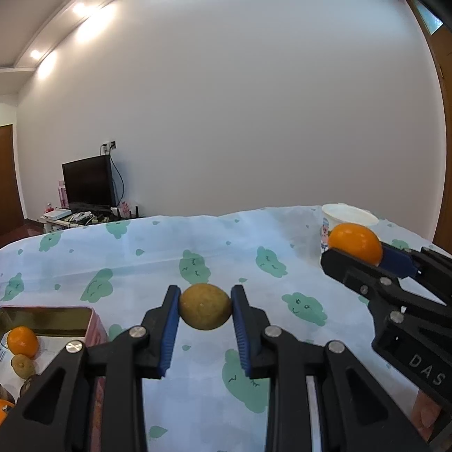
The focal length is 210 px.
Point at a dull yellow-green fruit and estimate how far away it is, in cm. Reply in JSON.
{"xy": [204, 306], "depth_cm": 10.1}
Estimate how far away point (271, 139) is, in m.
1.082
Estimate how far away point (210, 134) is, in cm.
121.2
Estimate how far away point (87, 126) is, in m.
1.576
